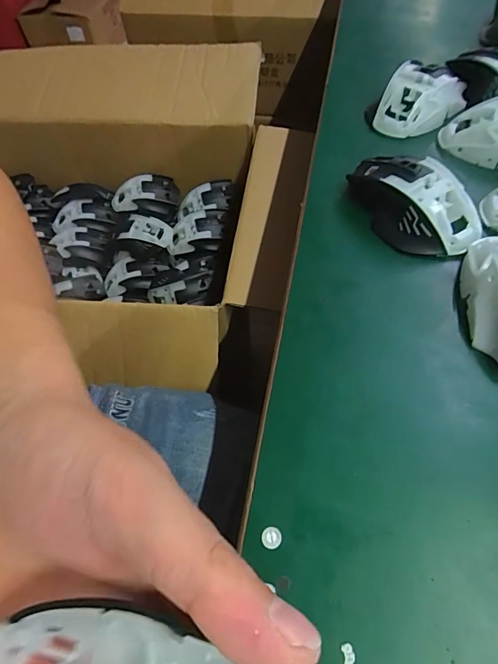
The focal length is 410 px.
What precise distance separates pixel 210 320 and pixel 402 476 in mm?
281

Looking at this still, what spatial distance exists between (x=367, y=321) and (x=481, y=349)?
0.240 ft

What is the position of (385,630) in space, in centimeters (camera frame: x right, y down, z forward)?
(6.5, 14.1, 19.4)

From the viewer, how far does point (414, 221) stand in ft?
1.000

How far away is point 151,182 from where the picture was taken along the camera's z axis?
71.0 centimetres

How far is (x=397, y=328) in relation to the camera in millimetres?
278

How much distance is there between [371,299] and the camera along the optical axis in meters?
0.293

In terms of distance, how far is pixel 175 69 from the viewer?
2.312 feet

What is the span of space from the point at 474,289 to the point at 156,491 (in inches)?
9.62

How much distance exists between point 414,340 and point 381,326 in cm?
2.3

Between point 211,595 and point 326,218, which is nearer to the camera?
point 211,595

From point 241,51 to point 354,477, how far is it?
2.384ft

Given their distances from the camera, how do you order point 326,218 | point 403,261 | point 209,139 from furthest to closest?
point 209,139, point 326,218, point 403,261

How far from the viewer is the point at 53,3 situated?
181.2 cm

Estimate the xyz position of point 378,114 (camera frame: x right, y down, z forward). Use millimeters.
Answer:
(124, -209, 394)

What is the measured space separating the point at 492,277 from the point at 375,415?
0.391 feet

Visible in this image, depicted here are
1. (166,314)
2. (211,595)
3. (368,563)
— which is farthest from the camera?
(166,314)

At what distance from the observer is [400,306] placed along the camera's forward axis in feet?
0.946

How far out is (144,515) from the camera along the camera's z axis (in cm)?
11.6

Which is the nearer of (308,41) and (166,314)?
(166,314)

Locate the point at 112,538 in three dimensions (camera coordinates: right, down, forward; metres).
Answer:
(-0.038, 0.057, 0.114)

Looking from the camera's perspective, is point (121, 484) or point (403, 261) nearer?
point (121, 484)

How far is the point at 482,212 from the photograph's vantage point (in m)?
0.325
